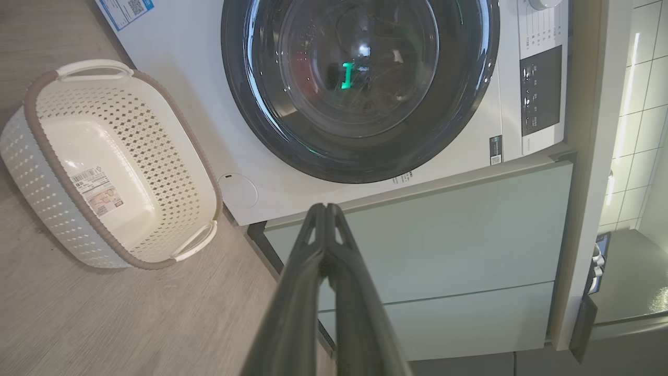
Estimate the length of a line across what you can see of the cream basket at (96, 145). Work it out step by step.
True size: about 30.2 cm
Edges: (52, 71), (168, 265)
Apparent size = sqrt((168 - 52)^2 + (265 - 71)^2) = 226 px
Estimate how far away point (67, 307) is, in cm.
36.0
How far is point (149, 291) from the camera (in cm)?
48.5
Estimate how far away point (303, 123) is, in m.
0.54
